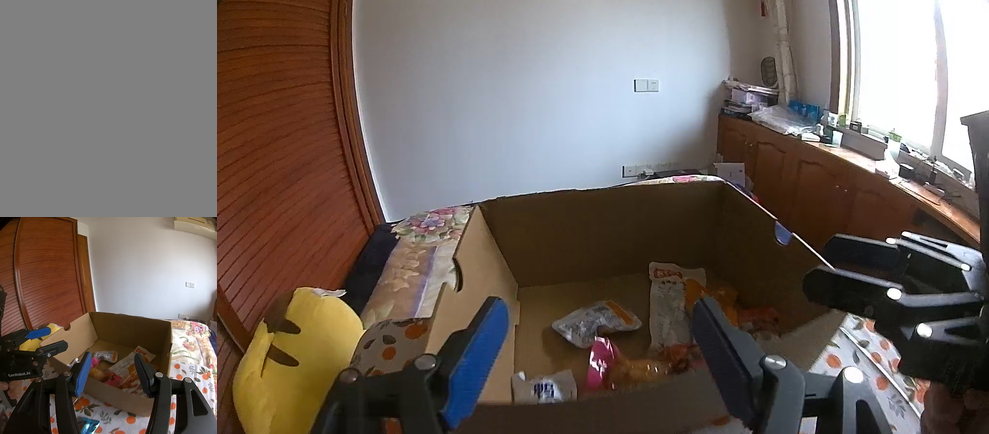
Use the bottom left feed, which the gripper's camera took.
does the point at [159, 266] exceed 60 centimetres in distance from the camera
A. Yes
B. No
A
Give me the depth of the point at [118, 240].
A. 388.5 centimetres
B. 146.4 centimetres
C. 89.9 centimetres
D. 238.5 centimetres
B
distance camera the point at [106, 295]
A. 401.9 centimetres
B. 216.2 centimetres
B
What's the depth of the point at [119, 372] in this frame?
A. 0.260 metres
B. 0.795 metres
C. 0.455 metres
A
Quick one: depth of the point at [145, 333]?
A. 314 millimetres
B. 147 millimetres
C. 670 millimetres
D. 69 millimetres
A
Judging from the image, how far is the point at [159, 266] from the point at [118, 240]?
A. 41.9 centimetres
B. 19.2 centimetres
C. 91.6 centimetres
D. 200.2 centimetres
C
